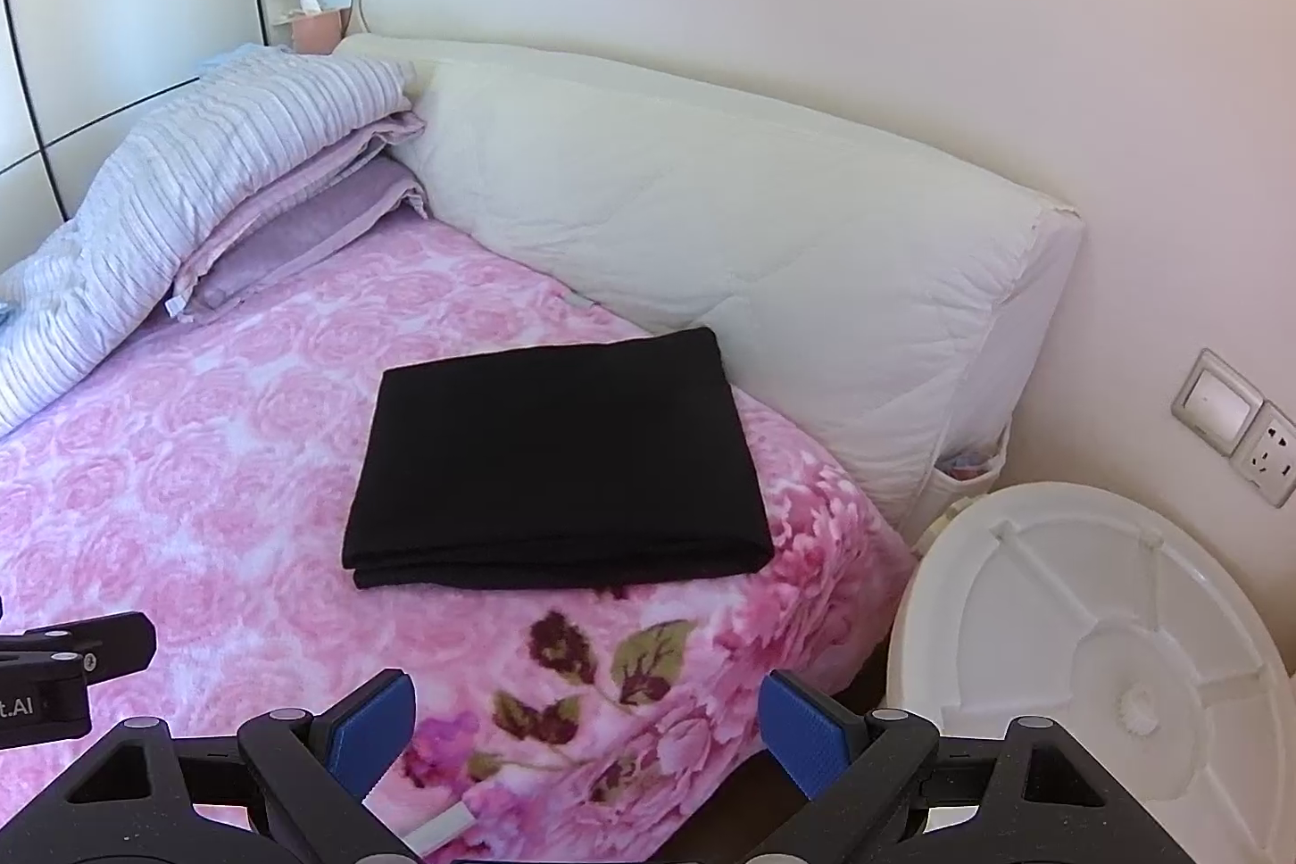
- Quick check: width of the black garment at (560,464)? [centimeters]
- 33.2 cm
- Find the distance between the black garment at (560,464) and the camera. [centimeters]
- 53.5 cm
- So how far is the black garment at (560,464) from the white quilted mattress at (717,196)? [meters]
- 0.309 m
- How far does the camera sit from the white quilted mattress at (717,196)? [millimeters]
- 578 mm
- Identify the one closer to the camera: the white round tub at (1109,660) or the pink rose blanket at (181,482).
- the white round tub
